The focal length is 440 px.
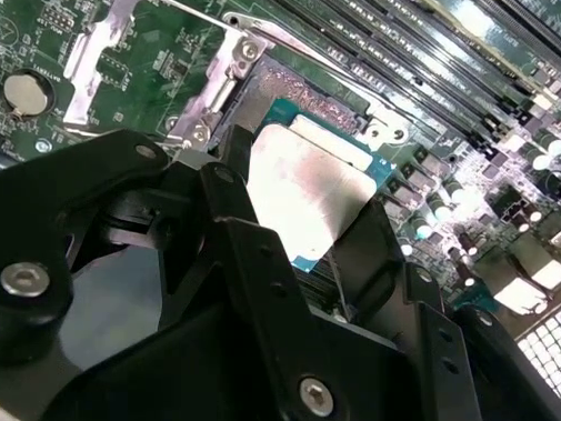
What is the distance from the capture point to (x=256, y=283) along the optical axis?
3.11 inches

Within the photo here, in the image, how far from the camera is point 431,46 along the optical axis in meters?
0.195

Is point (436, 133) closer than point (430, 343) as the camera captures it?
No

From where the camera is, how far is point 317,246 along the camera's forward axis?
163 mm

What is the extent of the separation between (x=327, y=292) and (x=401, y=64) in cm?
13.6

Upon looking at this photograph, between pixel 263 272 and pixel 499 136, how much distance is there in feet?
0.549

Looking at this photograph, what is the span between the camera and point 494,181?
233mm

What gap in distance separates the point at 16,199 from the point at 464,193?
20.7cm

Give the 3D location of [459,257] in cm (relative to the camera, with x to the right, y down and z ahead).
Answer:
(10.4, 2.7, 25.8)

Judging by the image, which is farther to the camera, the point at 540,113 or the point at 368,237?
the point at 540,113

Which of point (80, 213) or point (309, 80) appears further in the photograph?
point (309, 80)

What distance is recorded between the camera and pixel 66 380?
2.46 inches

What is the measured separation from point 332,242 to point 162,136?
10.8 centimetres

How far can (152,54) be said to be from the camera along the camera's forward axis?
19.9 cm

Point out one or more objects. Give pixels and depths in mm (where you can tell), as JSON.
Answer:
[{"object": "cpu", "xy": [303, 196], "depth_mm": 152}, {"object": "open black socket", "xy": [298, 96]}]

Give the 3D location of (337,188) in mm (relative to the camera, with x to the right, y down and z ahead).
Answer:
(19, -8, 150)

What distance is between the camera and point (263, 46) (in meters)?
0.192

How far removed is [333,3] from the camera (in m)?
0.185
